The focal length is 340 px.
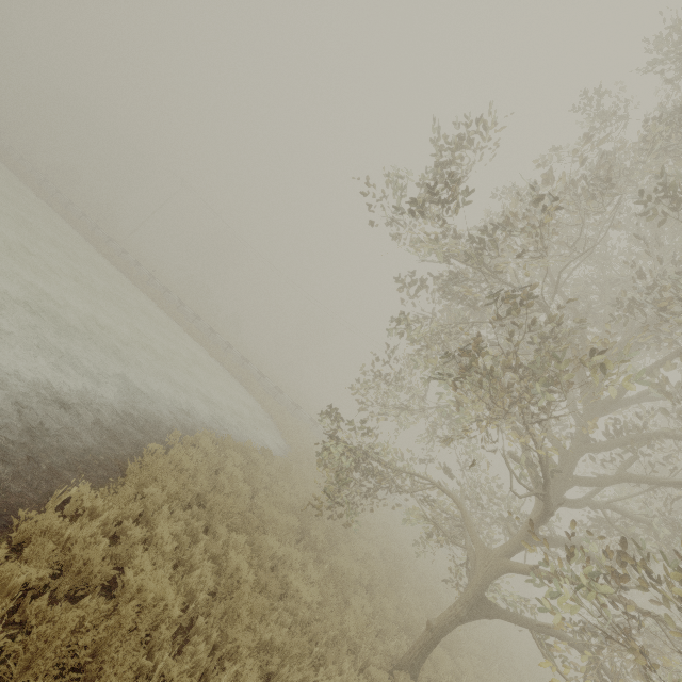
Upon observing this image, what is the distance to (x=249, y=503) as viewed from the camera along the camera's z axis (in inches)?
363

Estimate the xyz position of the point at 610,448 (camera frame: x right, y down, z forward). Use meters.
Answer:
(6.16, 2.45, 7.80)

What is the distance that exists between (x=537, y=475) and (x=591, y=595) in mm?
3222

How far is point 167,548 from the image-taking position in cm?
532

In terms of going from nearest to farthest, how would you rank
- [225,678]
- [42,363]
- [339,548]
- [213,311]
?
[225,678], [42,363], [339,548], [213,311]

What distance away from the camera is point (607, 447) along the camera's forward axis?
7828mm

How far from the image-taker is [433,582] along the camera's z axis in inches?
591

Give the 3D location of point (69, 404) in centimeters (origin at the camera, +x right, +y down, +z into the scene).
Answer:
(-605, 141, 761)

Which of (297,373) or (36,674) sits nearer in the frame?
(36,674)

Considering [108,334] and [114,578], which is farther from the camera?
[108,334]

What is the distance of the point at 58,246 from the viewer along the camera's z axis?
68.4 ft

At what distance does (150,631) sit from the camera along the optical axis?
4.33m

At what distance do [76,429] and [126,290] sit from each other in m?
21.5

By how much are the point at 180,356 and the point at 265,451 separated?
988cm

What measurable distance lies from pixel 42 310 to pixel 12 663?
11.0 metres

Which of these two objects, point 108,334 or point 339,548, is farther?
point 108,334

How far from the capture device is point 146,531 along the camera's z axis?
5984 millimetres

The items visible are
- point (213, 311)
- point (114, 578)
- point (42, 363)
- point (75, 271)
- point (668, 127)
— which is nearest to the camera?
point (114, 578)

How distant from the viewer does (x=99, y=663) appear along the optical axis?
3.58m

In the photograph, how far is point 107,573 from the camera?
448cm

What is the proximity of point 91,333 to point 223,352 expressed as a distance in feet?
54.0
